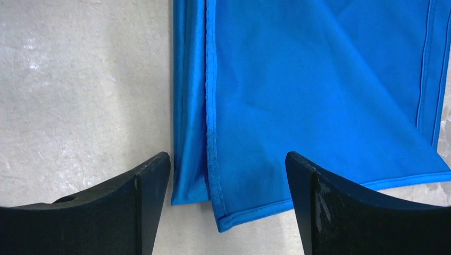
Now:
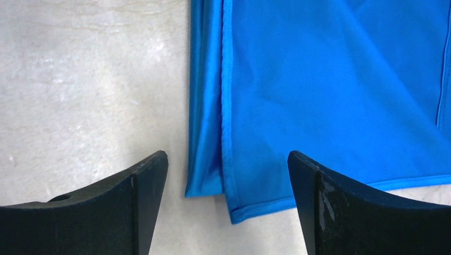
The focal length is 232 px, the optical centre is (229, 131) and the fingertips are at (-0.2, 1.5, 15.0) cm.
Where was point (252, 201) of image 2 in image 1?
[239, 208]
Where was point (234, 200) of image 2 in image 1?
[221, 208]
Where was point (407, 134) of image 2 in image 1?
[388, 136]
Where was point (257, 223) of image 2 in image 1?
[243, 230]
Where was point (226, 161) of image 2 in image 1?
[212, 169]
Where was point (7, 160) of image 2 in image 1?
out of view
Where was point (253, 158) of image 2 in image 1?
[240, 165]
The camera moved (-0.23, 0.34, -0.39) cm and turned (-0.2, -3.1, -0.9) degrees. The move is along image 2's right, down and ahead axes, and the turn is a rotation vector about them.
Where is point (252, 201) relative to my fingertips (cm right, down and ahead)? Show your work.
Match in image 1: (239, 208)
Lens distortion: small
Without the rotation = (239, 208) rotated by (0.2, 3.1, 0.9) degrees = (250, 208)
Disparity in y = 208 - 201 = 7 px, too small to triangulate
Depth ≈ 16.7 cm
Right of the camera = (x - centre x) × depth / focal length = (252 - 229) × 16.7 / 232 = 1.7 cm
Down from the camera = (y - centre y) × depth / focal length = (201 - 131) × 16.7 / 232 = 5.0 cm
Offset = (right, down, depth) - fingertips = (1.7, 5.0, 16.7) - (-0.2, 1.5, 15.0) = (1.9, 3.5, 1.7) cm
Between the fingers? no
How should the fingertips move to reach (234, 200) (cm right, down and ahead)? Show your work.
Match in image 1: (221, 208)
Lens distortion: small
Without the rotation = (221, 208) rotated by (0.2, 3.1, 0.9) degrees = (232, 207)
Disparity in y = 207 - 200 = 7 px, too small to triangulate
Depth ≈ 16.0 cm
Right of the camera = (x - centre x) × depth / focal length = (234 - 229) × 16.0 / 232 = 0.3 cm
Down from the camera = (y - centre y) × depth / focal length = (200 - 131) × 16.0 / 232 = 4.8 cm
Offset = (right, down, depth) - fingertips = (0.3, 4.8, 16.0) - (-0.2, 1.5, 15.0) = (0.5, 3.3, 1.0) cm
Between the fingers? no
